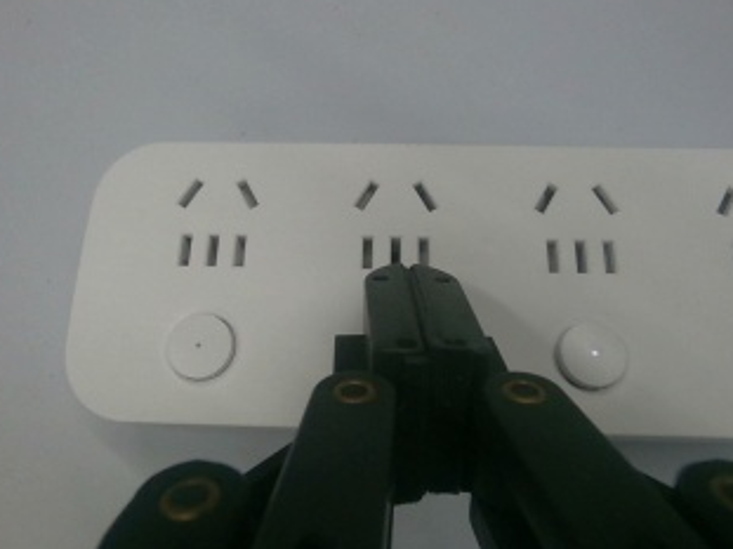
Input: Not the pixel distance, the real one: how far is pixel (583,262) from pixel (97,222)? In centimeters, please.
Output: approximately 11.3 centimeters
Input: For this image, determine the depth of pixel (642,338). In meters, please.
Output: approximately 0.112 meters
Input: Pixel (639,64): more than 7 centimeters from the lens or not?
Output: yes
